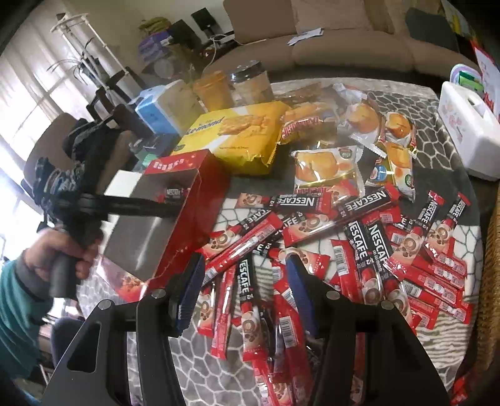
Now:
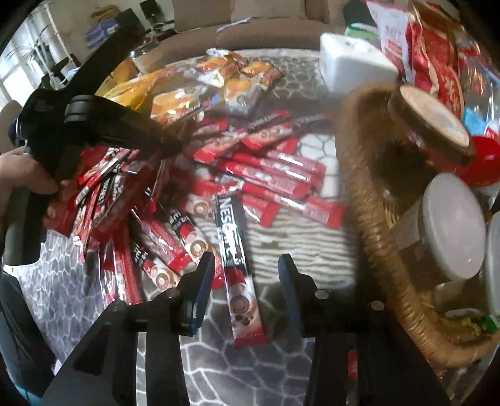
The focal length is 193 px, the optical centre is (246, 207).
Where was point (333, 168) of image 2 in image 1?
[470, 265]
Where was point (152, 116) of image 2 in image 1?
[299, 182]
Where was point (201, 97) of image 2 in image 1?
[359, 164]
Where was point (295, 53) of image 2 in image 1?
[404, 90]
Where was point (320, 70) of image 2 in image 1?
[448, 131]
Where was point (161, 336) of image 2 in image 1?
on the gripper
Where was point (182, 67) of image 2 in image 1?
[329, 115]
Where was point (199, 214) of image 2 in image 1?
hidden
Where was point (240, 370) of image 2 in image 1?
out of view
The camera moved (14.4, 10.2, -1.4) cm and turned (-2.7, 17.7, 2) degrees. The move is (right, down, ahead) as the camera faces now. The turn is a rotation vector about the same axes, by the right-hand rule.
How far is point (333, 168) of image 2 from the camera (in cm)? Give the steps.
In image 1: (470, 265)
Lens distortion: too large to triangulate
Depth ~ 19.5 cm
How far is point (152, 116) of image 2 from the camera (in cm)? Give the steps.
In image 1: (299, 182)
Lens distortion: too large to triangulate
Depth ~ 25.8 cm
